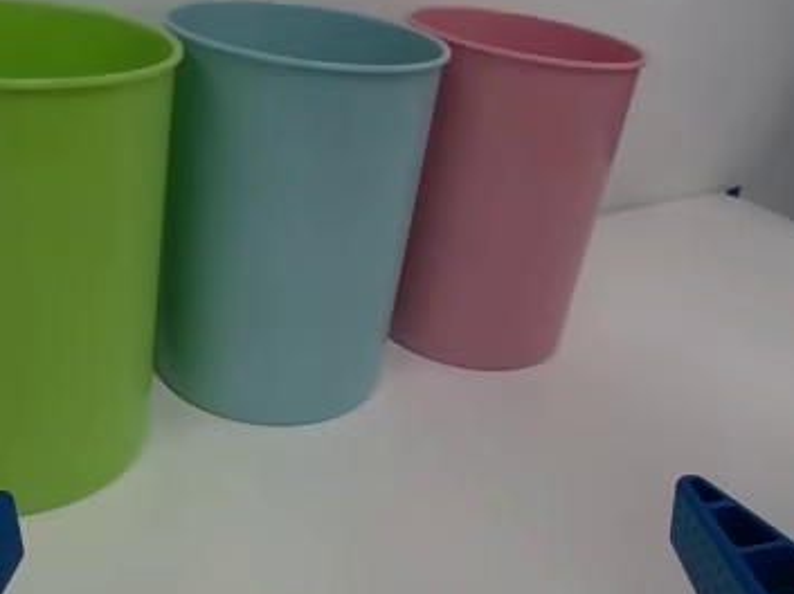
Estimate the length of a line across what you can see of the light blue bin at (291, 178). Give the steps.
Actual size ≈ 26.5 cm
Opposite edges: (269, 421), (311, 7)
Size in the image = sqrt((311 - 269)^2 + (421 - 7)^2) = 416 px
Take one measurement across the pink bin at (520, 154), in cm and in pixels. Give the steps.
Actual size ≈ 26.5 cm
Opposite edges: (480, 368), (530, 16)
Size in the image = sqrt((530 - 480)^2 + (368 - 16)^2) = 356 px
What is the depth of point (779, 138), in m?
1.11
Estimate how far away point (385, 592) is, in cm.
42.1
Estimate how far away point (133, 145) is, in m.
0.39
